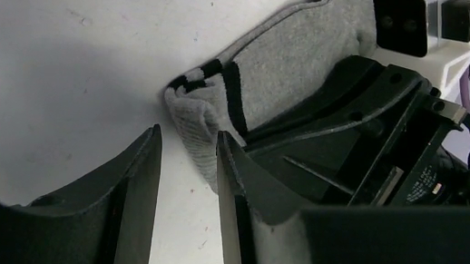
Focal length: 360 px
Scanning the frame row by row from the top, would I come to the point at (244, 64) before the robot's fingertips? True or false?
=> True
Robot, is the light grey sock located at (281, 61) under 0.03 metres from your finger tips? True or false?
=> False
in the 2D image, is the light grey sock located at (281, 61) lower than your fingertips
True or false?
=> False
